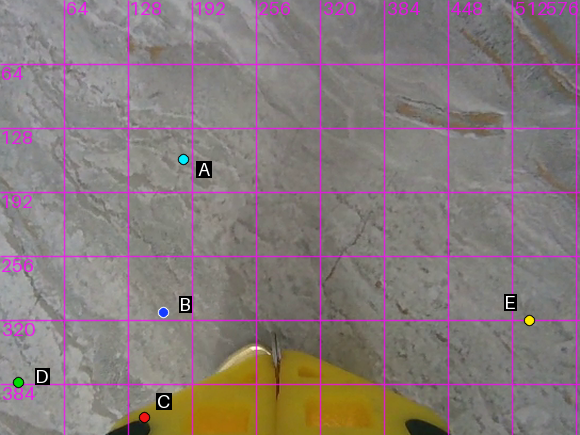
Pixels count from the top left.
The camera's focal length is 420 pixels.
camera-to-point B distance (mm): 109
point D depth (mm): 116
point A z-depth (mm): 108
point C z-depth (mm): 65
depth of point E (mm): 95
